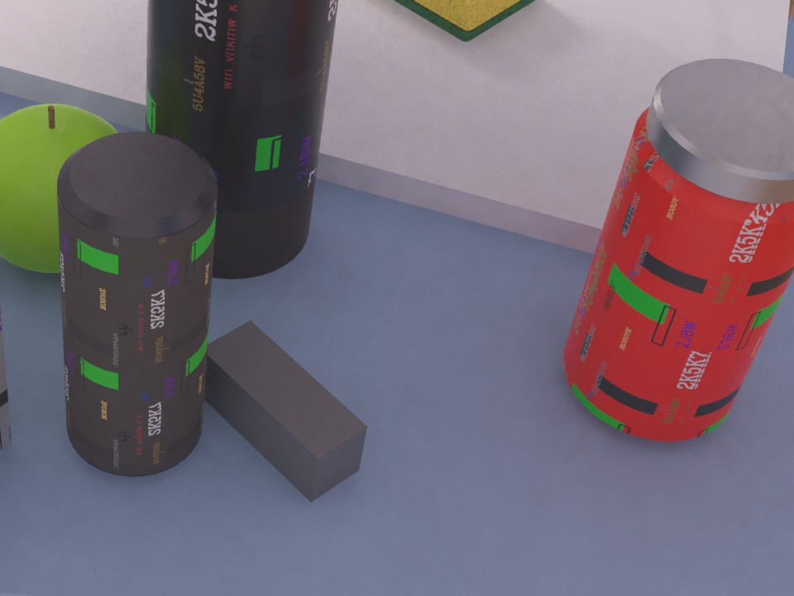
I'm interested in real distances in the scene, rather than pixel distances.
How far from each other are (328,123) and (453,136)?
62 millimetres

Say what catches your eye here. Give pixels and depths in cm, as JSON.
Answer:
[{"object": "jar", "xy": [689, 253], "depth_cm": 53.2}]

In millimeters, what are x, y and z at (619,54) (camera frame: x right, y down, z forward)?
(120, -132, 780)

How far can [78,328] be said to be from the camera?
507 millimetres

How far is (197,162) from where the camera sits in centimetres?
49.1

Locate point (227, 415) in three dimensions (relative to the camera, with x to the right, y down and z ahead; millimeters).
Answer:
(-68, 48, 583)

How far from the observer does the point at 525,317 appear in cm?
65.2

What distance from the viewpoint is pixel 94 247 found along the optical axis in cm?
47.4

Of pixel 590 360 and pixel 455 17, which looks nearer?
pixel 590 360

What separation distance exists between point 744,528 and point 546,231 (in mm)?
176

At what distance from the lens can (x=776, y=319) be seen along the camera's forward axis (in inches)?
26.51

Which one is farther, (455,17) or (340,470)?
(455,17)

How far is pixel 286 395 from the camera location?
564mm

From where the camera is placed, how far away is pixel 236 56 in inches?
21.97

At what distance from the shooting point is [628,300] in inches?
22.14

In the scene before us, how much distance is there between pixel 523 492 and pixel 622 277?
9.6 centimetres

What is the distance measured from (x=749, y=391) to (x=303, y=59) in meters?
0.245

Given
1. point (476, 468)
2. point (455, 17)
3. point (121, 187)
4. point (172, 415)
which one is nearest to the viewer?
point (121, 187)
